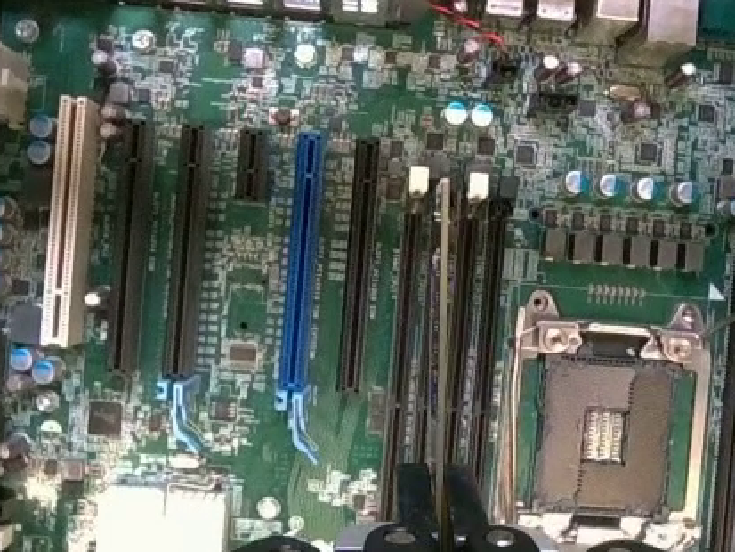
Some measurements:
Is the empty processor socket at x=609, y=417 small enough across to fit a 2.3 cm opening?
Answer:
No.
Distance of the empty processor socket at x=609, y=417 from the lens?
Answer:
About 10.2 in.
